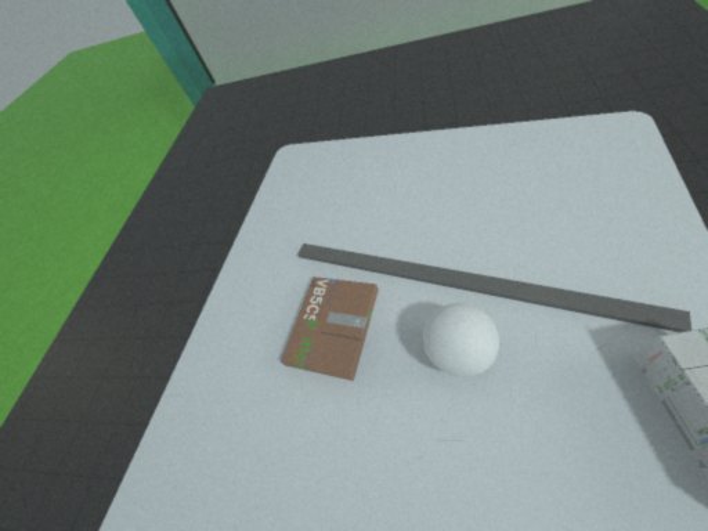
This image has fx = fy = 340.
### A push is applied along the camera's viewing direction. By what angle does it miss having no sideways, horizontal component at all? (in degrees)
around 38°

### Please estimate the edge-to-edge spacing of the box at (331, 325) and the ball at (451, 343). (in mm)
around 43 mm

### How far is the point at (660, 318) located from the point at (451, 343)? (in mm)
around 127 mm

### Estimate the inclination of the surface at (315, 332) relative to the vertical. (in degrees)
around 90°

